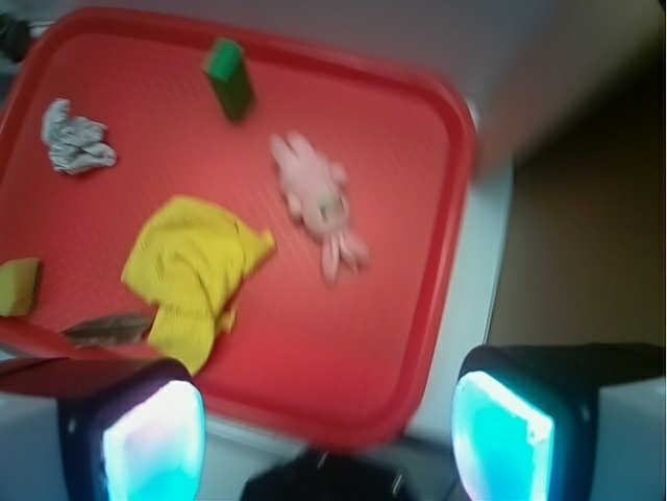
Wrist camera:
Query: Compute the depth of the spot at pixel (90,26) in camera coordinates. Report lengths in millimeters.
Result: 301 mm.
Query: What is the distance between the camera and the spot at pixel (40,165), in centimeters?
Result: I'd estimate 28.9 cm.
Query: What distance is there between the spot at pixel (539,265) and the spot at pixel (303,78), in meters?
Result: Roughly 0.247 m in a straight line.
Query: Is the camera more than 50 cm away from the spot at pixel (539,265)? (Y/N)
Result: N
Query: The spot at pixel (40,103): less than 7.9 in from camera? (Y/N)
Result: N
